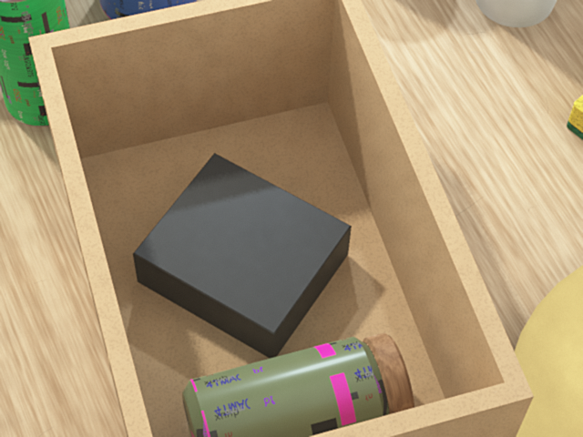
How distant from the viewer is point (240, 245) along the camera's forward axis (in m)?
0.778

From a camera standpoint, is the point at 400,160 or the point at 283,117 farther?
the point at 283,117

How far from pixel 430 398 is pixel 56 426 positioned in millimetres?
223

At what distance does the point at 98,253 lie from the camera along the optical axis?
680 millimetres

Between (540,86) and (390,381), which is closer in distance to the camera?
(390,381)

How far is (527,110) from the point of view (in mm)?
887

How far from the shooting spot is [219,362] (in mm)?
776

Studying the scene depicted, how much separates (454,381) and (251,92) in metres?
0.242

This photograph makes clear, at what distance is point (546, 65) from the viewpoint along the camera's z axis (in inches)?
35.79

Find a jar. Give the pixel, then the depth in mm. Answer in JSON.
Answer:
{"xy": [301, 391], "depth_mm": 702}

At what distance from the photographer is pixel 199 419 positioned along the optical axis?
2.278ft

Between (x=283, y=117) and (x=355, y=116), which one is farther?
(x=283, y=117)

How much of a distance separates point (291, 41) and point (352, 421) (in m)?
0.254

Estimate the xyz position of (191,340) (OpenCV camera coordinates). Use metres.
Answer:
(-0.061, 0.075, 0.784)

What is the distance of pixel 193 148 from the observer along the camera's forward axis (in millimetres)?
860

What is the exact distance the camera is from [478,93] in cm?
89.4

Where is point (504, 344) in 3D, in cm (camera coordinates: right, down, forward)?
(11.0, 6.5, 65.7)

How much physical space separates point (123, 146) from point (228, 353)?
16.9 cm
